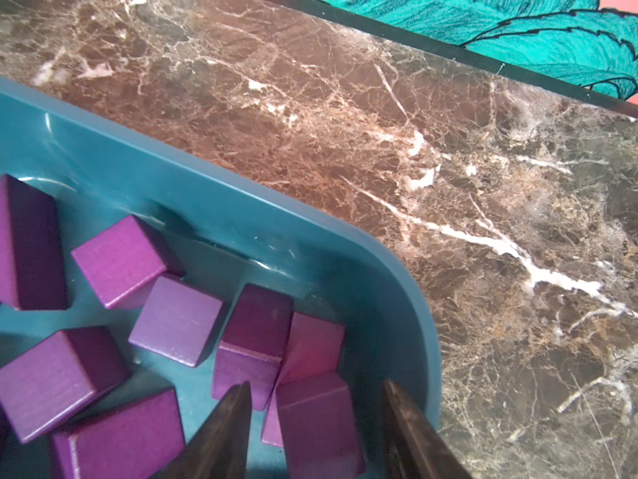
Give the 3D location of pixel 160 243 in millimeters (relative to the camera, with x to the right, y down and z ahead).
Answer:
(-81, 2, 135)

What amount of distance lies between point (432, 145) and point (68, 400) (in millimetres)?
238

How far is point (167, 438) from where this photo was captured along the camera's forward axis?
125 millimetres

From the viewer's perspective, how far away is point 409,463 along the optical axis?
0.066m

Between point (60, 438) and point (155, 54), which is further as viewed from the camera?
point (155, 54)

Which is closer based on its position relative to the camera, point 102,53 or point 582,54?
point 102,53

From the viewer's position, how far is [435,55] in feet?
0.703

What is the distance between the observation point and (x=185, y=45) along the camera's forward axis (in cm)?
17.9

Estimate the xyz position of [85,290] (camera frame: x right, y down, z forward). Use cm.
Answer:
(-12.3, 2.5, 13.7)

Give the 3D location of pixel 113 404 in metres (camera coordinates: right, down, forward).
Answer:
(-0.105, 0.078, 0.131)

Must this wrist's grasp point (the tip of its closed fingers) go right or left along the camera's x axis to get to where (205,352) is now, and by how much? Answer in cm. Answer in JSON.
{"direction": "left", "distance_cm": 5.1}

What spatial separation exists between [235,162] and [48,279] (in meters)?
0.109

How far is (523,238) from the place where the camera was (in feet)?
0.636

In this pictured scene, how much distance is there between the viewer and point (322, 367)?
13.2 centimetres

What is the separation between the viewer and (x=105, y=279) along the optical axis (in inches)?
4.50

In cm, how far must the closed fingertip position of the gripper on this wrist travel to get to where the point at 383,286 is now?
4.9

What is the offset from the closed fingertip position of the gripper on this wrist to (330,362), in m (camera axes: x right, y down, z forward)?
(0.008, 0.004, 0.039)

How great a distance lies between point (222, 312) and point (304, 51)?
175 millimetres

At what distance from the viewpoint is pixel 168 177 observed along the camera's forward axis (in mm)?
105

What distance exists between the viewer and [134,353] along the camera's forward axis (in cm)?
13.7

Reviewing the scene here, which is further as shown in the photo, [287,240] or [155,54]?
[155,54]

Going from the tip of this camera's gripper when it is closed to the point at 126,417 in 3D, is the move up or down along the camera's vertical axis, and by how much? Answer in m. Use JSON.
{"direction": "down", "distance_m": 0.021}

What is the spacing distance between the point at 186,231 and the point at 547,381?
239mm

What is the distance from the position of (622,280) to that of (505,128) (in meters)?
0.133

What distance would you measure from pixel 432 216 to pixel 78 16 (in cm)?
25.9

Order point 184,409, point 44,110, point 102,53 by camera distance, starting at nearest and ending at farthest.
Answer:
point 44,110 → point 184,409 → point 102,53

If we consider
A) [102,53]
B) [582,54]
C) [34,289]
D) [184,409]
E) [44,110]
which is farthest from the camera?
[582,54]
